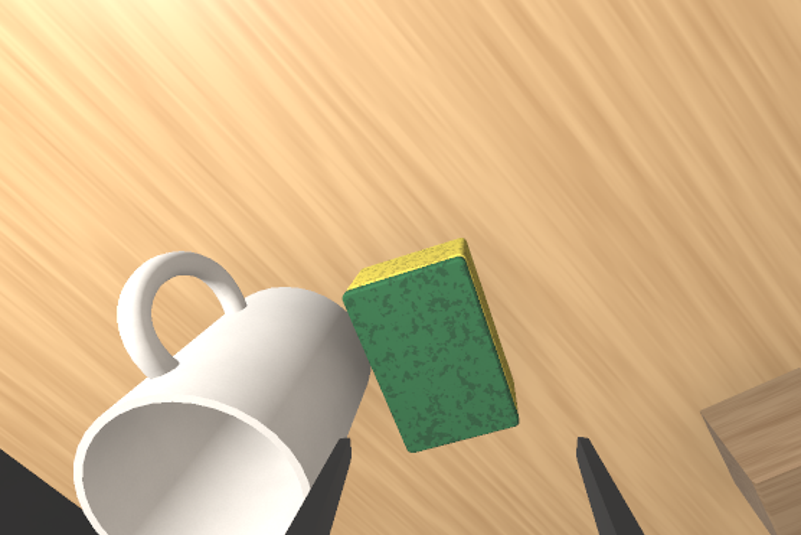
<question>what's the side-to-side gap from the fingers to the point at [607, 385]
In mm, please. A rough figure will do.</question>
<answer>right 77</answer>
<question>Tell me whether the point at [139, 152] sits left of the fingers.</question>
<answer>Yes</answer>
<question>Which is nearer the gripper: the sponge @ [434, 346], or the mug @ [208, 462]?</question>
<answer>sponge</answer>
<question>In the direction the fingers point, how far is the point at [19, 304] ahead of the jaws? In mm, please. A rough figure will do.</question>
<answer>105</answer>
<question>How much more forward travel do the fingers need to be level with the point at [607, 385]? In mm, please. A rough figure will do.</question>
<answer>98</answer>
<question>How much left-right adjustment before the fingers are lined up with the point at [19, 304]? In mm, please. A rough figure will do.</question>
<answer>left 232</answer>
<question>In the end effector frame, what up/down move lines me up with the point at [139, 152]? In mm, please. A rough figure will do.</question>
<answer>up 84</answer>
<question>What's the approach-axis offset to the point at [139, 152] from the fingertips? In mm, please. A rough figure will do.</question>
<answer>103</answer>
